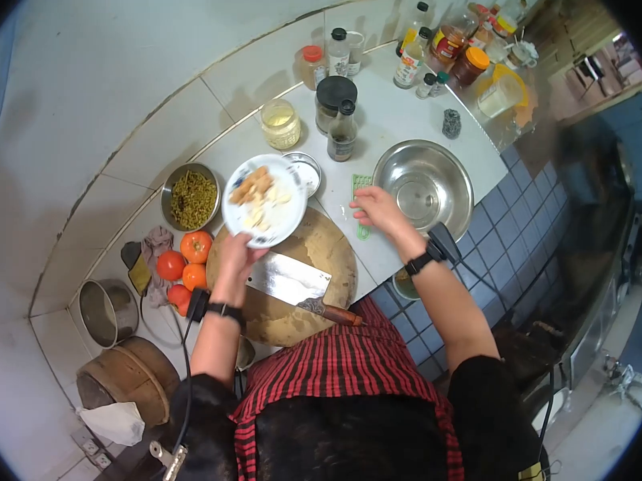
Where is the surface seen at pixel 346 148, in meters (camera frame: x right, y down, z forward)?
(0.061, -0.219, 0.561)

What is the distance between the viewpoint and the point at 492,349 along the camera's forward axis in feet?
0.95

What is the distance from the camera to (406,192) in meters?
0.65

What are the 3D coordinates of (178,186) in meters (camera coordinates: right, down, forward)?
(-0.400, -0.153, 0.601)

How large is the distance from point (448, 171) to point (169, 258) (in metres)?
0.79

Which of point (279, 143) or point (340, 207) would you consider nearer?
point (279, 143)

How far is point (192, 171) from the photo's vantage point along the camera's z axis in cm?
61.5

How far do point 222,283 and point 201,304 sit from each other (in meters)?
0.06

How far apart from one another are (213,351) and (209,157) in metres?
0.56

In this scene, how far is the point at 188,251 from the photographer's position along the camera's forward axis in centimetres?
56.6

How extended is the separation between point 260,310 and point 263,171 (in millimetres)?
335

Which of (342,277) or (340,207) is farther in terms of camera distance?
(340,207)

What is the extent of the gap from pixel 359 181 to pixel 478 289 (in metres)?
1.42

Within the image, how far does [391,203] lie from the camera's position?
430 mm

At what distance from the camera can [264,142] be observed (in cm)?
68.6

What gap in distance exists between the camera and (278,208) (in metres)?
0.50

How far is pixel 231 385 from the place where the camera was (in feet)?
1.15

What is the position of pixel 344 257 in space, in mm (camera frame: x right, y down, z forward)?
(56, 39, 581)

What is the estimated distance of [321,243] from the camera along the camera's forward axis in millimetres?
584

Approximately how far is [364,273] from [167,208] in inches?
22.53
